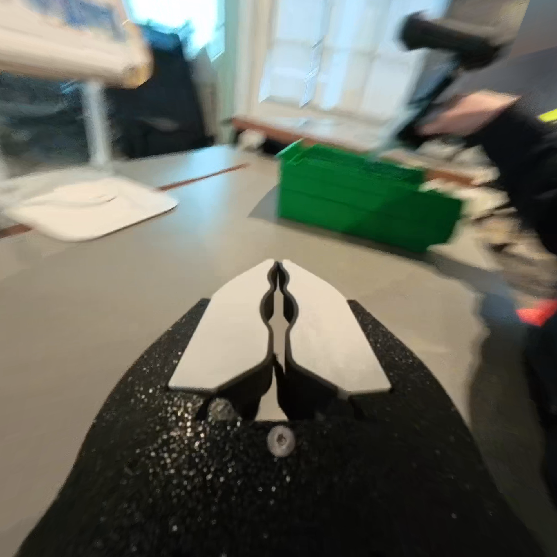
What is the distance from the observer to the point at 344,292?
0.282 metres

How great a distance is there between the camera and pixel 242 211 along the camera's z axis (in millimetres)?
417

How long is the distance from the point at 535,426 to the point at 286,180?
38.4cm

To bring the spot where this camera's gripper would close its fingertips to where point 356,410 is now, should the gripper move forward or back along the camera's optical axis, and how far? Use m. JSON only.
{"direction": "back", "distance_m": 0.085}

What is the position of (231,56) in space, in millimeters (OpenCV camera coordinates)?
(-694, -3251, 3421)

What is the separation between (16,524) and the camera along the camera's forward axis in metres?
0.108

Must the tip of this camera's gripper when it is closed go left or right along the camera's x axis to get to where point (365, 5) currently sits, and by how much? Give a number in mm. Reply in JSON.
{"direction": "right", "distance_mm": 1089}

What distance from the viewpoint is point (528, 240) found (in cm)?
228.9

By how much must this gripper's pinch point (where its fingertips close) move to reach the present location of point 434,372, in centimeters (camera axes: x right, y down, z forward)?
(14.2, 9.5, 6.9)

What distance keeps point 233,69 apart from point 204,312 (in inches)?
185.51

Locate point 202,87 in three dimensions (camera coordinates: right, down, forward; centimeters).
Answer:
(-114.3, -285.6, 349.4)

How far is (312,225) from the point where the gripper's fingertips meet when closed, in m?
0.293

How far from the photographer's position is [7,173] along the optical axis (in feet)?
6.039

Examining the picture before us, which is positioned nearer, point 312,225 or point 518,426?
point 518,426

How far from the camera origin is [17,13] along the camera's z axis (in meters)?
0.230

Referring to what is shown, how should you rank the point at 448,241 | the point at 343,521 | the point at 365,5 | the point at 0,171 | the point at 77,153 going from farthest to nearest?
the point at 365,5 > the point at 77,153 > the point at 448,241 > the point at 0,171 > the point at 343,521

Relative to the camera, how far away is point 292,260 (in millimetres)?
318

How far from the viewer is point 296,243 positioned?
35.9 cm

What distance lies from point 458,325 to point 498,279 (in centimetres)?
18.6

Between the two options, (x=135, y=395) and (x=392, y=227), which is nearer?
(x=135, y=395)

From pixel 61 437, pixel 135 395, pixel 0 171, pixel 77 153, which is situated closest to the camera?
pixel 135 395

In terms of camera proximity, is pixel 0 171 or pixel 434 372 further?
pixel 0 171

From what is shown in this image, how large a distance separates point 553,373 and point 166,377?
31.4 cm

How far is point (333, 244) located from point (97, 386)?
1.072 feet

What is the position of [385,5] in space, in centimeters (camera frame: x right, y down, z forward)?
(130.2, -332.8, 285.4)

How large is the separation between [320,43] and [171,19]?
90.04 inches

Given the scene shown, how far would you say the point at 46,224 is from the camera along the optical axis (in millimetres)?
284
